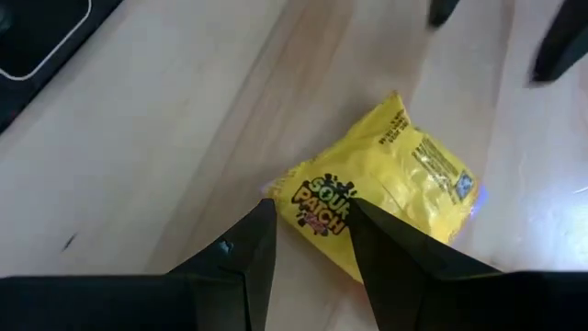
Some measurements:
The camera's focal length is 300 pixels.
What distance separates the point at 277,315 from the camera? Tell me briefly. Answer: Roughly 4.2 in from the viewpoint.
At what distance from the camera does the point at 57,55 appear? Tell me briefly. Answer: Estimated at 4.4 in.
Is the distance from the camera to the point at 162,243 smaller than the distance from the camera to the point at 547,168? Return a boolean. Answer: true
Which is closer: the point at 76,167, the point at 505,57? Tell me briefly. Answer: The point at 76,167 is the nearer one.
